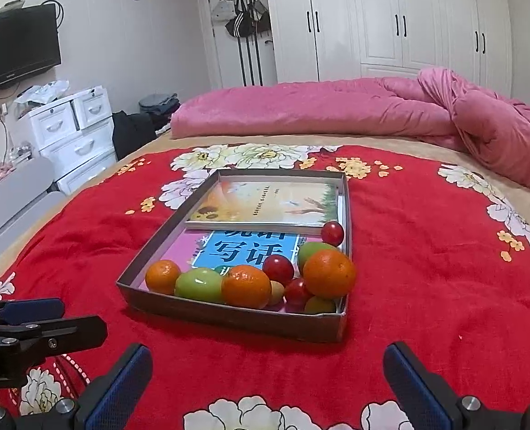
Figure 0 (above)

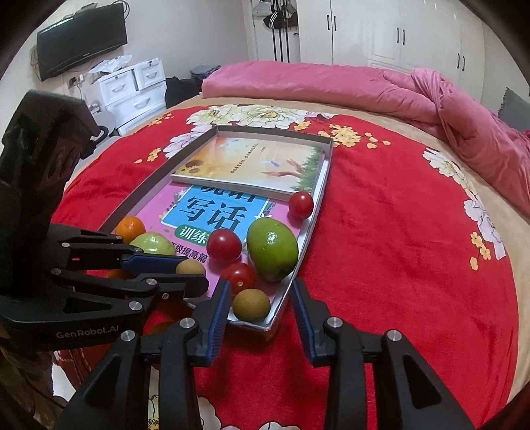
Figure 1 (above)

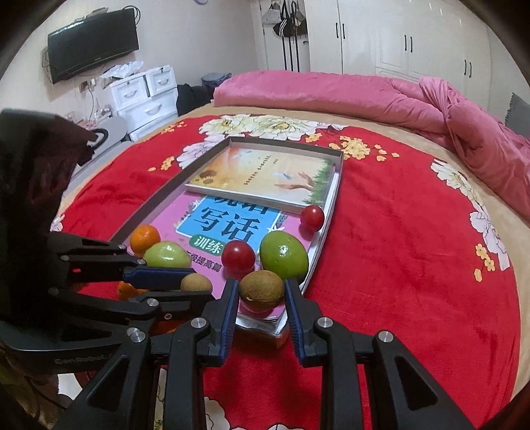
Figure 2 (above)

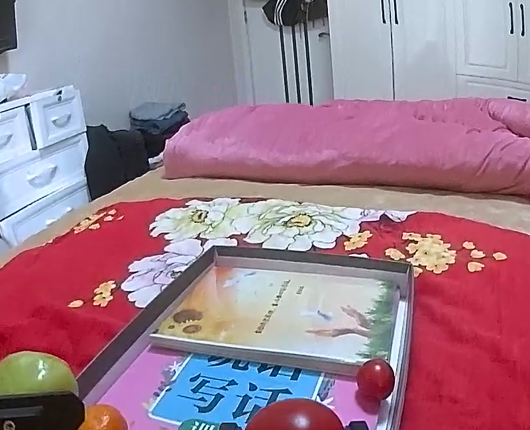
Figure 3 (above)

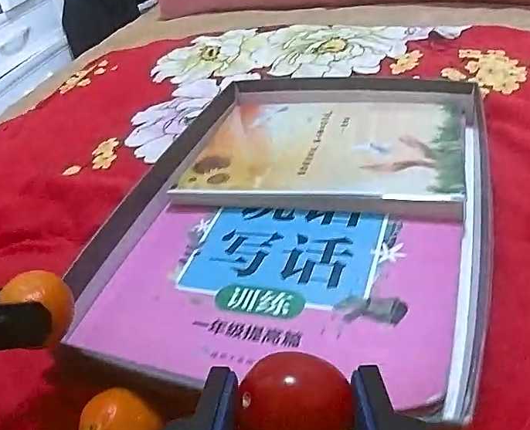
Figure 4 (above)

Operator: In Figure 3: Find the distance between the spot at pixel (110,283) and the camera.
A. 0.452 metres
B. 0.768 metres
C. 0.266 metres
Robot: A. 0.452 metres
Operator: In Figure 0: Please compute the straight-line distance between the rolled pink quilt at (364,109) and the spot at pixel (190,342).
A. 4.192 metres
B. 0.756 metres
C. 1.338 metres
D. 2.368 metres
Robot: B. 0.756 metres
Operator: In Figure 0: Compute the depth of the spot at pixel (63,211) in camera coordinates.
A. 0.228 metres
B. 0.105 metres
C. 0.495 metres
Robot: C. 0.495 metres
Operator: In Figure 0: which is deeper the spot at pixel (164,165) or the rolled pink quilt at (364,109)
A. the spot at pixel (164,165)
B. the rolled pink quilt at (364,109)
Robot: B. the rolled pink quilt at (364,109)
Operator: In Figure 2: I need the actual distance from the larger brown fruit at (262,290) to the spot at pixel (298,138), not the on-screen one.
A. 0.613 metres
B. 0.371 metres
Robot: B. 0.371 metres
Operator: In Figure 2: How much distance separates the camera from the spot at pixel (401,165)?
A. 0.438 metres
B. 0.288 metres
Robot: B. 0.288 metres
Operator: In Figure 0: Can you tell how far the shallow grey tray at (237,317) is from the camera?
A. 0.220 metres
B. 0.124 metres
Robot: A. 0.220 metres
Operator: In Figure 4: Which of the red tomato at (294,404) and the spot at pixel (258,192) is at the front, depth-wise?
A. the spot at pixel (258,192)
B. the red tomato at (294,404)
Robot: B. the red tomato at (294,404)
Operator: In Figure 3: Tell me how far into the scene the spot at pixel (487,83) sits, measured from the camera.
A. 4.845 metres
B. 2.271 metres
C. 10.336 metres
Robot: B. 2.271 metres
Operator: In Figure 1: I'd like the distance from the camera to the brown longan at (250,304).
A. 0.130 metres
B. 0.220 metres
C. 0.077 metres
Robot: A. 0.130 metres
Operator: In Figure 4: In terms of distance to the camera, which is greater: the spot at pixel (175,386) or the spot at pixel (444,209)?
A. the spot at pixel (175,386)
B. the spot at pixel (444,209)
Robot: B. the spot at pixel (444,209)
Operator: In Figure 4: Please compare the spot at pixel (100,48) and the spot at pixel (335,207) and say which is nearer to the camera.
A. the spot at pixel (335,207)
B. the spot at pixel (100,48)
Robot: A. the spot at pixel (335,207)
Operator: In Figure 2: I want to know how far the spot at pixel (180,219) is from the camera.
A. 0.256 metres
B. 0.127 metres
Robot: A. 0.256 metres
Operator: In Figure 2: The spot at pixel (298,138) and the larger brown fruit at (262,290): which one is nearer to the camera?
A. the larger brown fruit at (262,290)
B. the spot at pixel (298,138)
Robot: A. the larger brown fruit at (262,290)
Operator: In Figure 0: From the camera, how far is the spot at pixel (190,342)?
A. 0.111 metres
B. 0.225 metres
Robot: B. 0.225 metres
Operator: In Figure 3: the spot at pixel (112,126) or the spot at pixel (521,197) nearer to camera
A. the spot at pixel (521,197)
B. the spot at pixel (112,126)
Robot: A. the spot at pixel (521,197)
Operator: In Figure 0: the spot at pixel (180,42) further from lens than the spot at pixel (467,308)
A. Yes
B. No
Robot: A. Yes
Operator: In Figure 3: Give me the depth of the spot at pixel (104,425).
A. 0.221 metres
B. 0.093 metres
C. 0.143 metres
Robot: A. 0.221 metres
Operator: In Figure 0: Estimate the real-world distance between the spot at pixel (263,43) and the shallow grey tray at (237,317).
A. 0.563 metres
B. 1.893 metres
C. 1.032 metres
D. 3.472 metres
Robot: D. 3.472 metres
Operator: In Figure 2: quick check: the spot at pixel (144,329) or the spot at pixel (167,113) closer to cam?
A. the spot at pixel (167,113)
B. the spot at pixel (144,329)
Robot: B. the spot at pixel (144,329)
